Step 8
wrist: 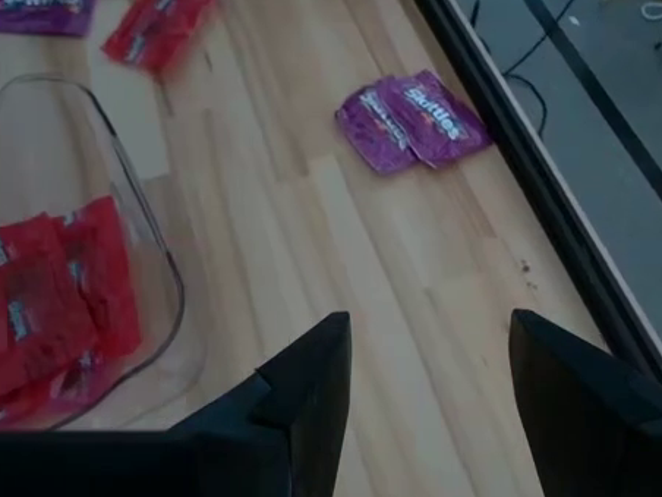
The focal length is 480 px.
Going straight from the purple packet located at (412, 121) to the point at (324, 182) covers 8.8 centimeters.
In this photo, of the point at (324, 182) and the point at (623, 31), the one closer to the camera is the point at (324, 182).
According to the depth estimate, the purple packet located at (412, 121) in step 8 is 37.7 centimeters from the camera.
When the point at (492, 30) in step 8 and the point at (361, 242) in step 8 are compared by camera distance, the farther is the point at (492, 30) in step 8.
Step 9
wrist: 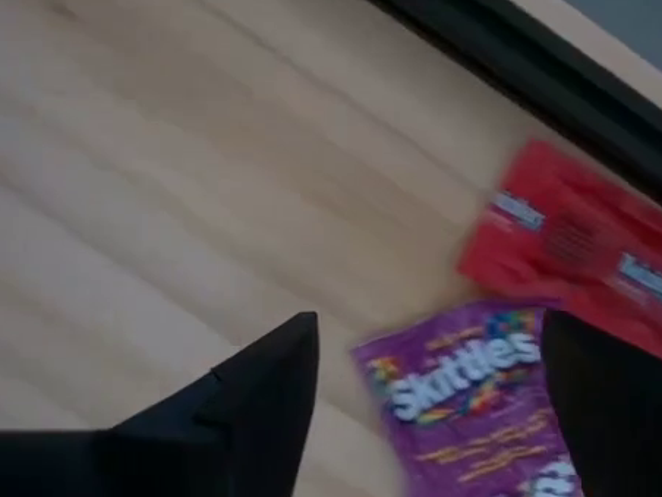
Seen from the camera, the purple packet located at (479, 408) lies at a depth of 16.6 centimeters.
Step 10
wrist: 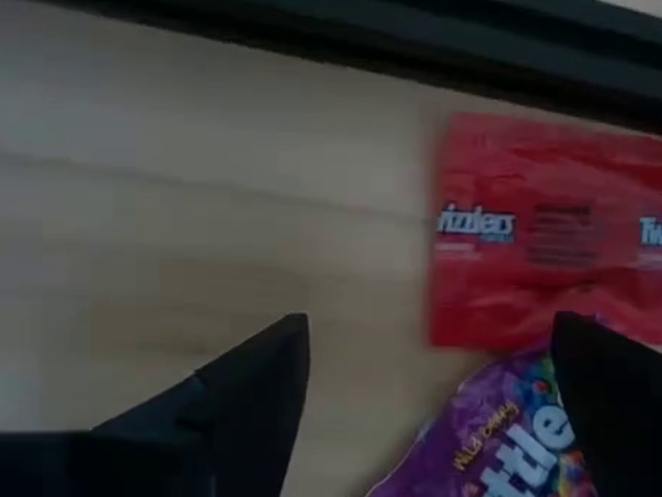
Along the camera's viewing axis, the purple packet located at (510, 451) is 10.7 centimeters out.
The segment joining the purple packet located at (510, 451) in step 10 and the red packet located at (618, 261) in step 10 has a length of 5.5 centimeters.
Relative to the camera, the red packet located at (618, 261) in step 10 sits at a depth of 11.7 centimeters.
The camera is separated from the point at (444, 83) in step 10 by 11.9 centimeters.
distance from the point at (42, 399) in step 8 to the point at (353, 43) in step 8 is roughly 35.1 centimeters
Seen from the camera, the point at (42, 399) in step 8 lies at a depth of 25.9 centimeters.
